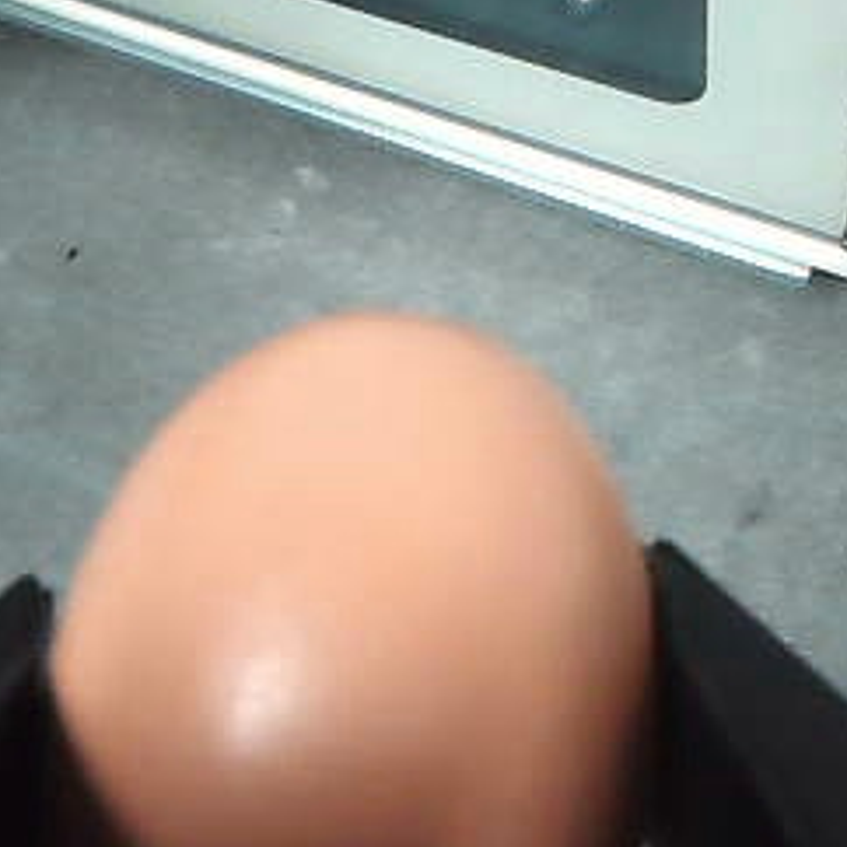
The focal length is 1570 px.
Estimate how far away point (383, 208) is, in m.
0.425
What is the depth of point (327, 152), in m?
0.438
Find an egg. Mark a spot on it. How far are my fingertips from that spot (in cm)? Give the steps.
Where the fingertips would meet: at (348, 611), depth ≈ 12.3 cm
Egg: at (351, 649), depth ≈ 9.2 cm
Ahead = object depth - fingertip depth = 9.2 - 12.3 = -3.1 cm
Right of the fingertips ≈ 0.0 cm
Down from the fingertips ≈ -0.5 cm
Total distance = √(ahead² + right² + down²) = √((-3.1)² + 0.0² + (-0.5)²) = 3.1 cm
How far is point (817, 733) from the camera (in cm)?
9.1
